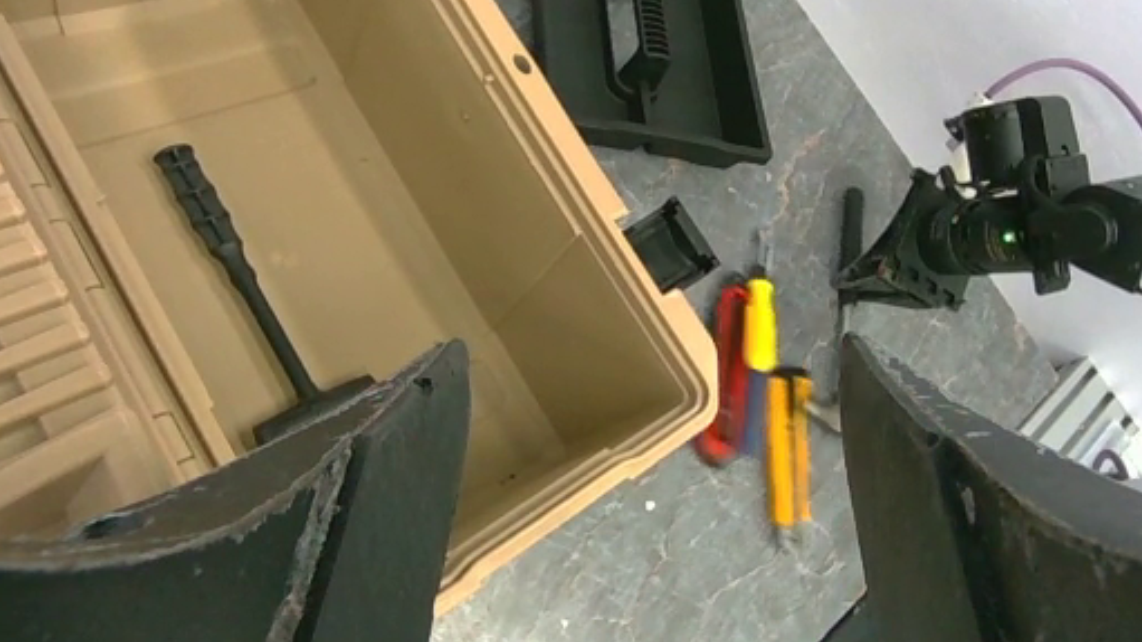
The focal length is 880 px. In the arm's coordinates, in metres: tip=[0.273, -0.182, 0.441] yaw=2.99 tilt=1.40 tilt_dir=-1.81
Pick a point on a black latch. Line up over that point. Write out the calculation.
Black latch: at (667, 242)
Going straight down, the gripper lands at: (321, 619)
Gap right in the picture ≈ 0.143 m
Gap up in the picture ≈ 0.203 m
Picture right, in the arm's axes = (cos(yaw), sin(yaw)) = (cos(2.99), sin(2.99)) = (-0.989, 0.151)
Picture up, in the arm's axes = (-sin(yaw), cos(yaw)) = (-0.151, -0.989)
Move = gap right * picture right + gap up * picture up = 0.143 * (-0.989, 0.151) + 0.203 * (-0.151, -0.989) = (-0.172, -0.179) m
Goal = tip + move = (0.273, -0.182) + (-0.172, -0.179) = (0.101, -0.361) m
Length of the move = sqrt((-0.172)^2 + (-0.179)^2) = 0.248 m
Lined up before the move (within 0.02 m)? 0.248 >= 0.02, so no
